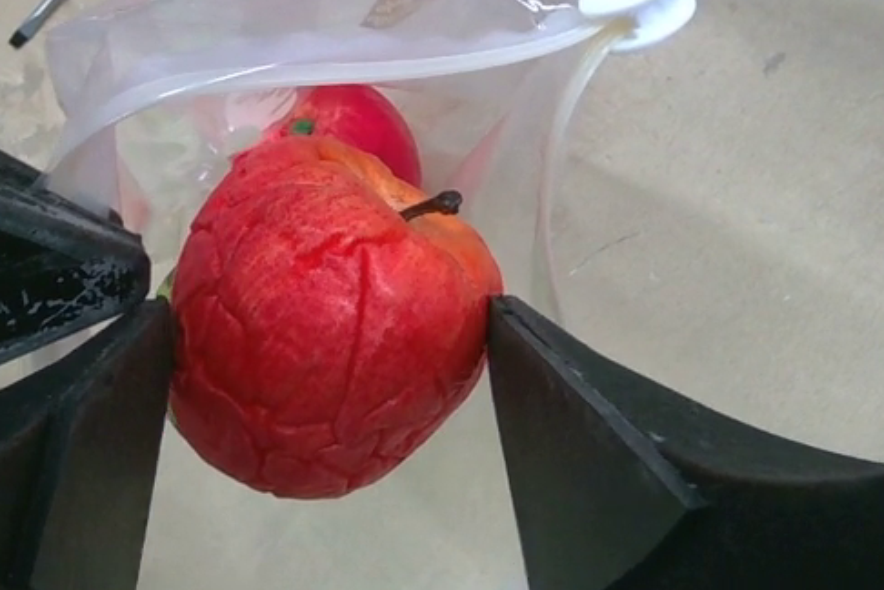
- What depth would a depth sensor at the camera report for the red fruit near [339, 277]? A rough figure will do.
- 0.13 metres
